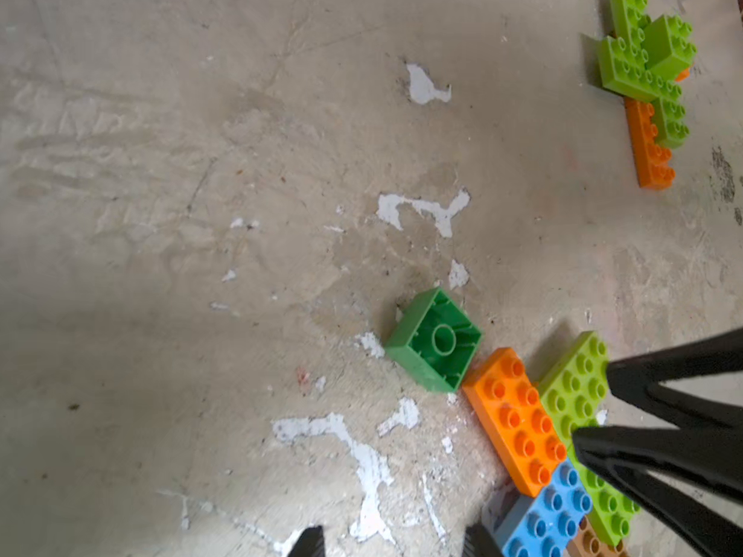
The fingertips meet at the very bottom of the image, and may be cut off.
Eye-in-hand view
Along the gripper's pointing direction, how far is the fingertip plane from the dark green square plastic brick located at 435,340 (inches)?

3.9

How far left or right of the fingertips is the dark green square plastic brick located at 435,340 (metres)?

0.017 to the right

